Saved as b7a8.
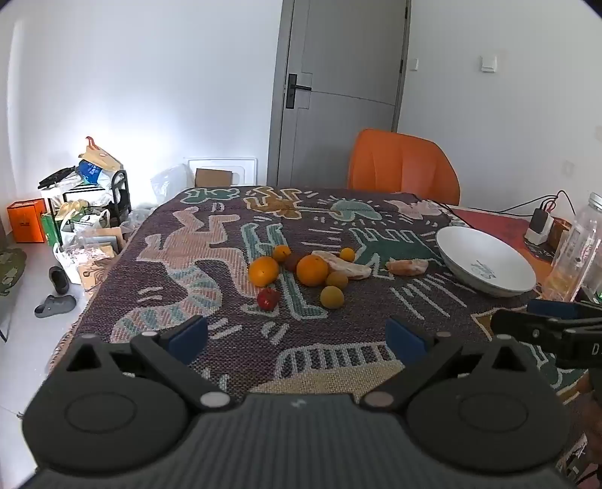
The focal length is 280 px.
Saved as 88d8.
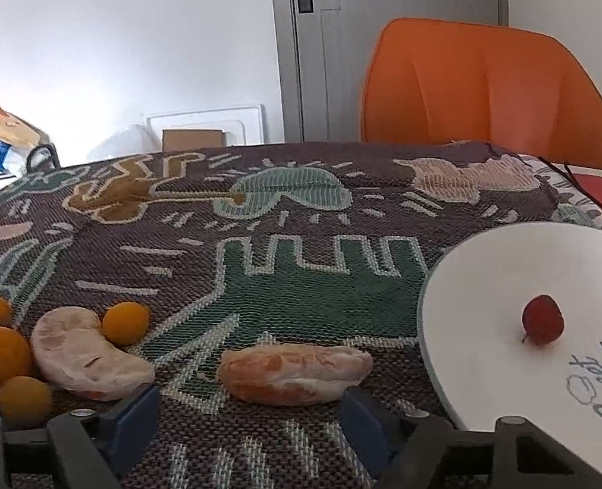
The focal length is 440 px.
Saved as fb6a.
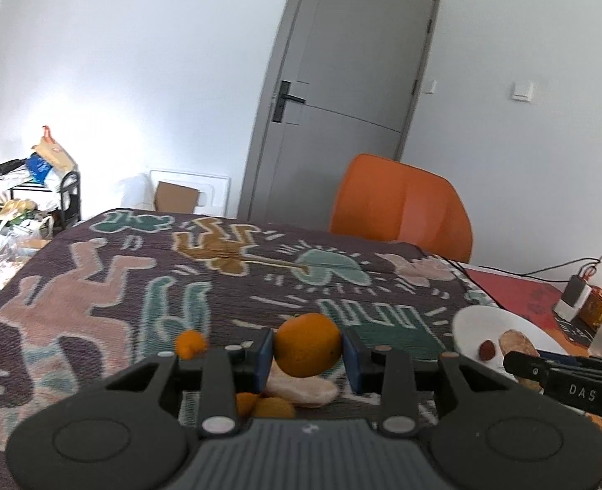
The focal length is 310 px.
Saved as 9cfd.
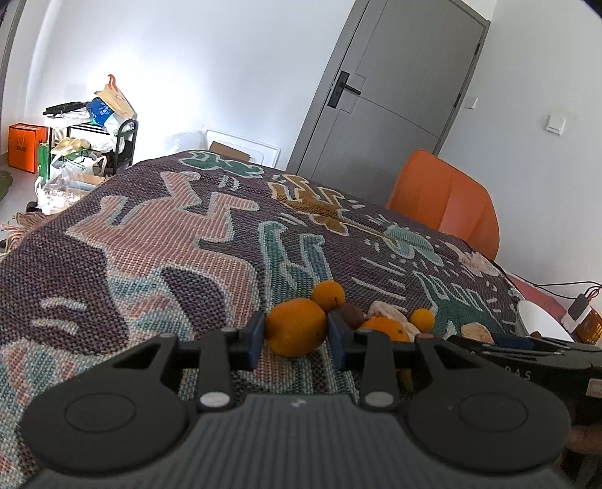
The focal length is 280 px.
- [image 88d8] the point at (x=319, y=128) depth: 5.5 feet.
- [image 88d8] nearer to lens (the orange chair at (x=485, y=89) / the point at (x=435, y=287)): The point at (x=435, y=287).
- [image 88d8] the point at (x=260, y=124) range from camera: 5.5 feet.
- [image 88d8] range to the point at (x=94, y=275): 0.9 feet.
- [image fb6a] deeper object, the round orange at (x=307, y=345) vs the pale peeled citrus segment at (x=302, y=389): The pale peeled citrus segment.
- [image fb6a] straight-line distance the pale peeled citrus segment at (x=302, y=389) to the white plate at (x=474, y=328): 0.8 feet.
